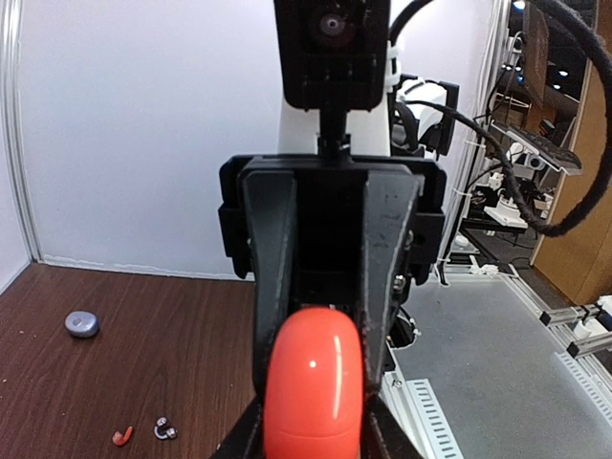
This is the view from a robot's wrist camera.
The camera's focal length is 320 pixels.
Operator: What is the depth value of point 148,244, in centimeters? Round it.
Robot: I'd estimate 65 centimeters.
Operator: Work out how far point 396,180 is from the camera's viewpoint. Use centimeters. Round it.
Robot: Point 396,180 sits about 11 centimeters away.
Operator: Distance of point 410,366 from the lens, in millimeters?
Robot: That's 482 millimeters.
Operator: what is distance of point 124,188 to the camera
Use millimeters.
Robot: 584 millimeters.
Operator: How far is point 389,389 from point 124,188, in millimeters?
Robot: That's roughly 622 millimeters.
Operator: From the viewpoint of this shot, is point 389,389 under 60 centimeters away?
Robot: yes
